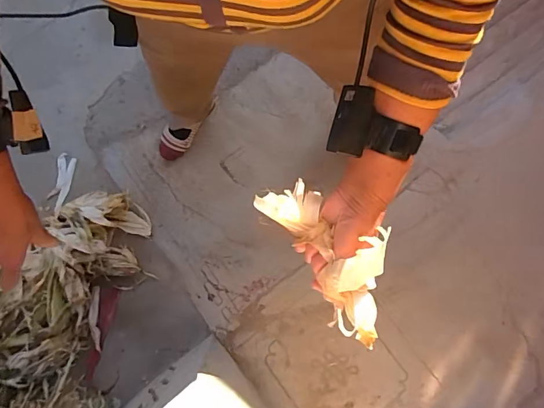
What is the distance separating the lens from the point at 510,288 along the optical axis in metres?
1.230

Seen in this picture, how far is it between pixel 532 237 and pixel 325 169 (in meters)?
0.645

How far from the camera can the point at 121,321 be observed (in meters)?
1.208

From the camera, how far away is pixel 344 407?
3.864 ft

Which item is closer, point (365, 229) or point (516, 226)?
point (365, 229)

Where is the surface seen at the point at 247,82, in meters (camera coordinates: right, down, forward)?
(-0.078, -0.390, 1.354)

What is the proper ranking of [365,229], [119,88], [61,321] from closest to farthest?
[365,229] → [61,321] → [119,88]

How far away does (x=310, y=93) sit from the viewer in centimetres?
132.5

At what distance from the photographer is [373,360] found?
1.196 metres

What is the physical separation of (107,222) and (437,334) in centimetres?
98.3

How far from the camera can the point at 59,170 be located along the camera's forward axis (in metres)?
1.309

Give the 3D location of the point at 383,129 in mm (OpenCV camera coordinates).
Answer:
(112, -75, 426)

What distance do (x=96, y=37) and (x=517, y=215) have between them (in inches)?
56.96

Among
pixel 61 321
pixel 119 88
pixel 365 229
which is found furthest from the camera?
pixel 119 88

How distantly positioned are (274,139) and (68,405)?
0.898 meters

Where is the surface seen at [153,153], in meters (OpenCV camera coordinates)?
(-0.370, -0.159, 1.328)

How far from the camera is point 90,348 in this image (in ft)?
3.906

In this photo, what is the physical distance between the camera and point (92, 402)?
1.016 metres

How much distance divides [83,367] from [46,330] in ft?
0.475

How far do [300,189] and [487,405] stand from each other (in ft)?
3.467

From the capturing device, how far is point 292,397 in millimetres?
1173

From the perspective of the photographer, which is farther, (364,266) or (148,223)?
(148,223)

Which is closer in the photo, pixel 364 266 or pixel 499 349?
pixel 364 266
